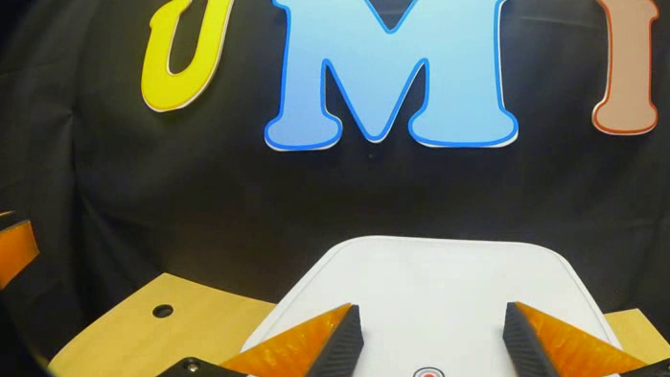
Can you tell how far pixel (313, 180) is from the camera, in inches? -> Around 17.6 in.
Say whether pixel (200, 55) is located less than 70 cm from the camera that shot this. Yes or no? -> Yes.
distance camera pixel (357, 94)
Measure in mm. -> Around 378 mm.
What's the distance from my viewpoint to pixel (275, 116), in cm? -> Around 42.9 cm.
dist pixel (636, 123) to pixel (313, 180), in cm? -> Around 50.7 cm.
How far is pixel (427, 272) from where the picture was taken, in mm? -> Around 208 mm.
